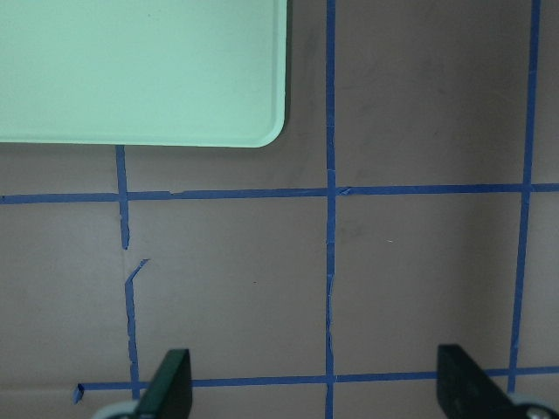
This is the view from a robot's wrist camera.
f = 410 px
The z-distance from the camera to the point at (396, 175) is 19.1 in.
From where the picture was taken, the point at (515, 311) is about 20.3 in away.
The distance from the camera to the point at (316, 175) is 18.9 in.
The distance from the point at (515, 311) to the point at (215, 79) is 18.4 in.
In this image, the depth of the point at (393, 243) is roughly 19.5 in.
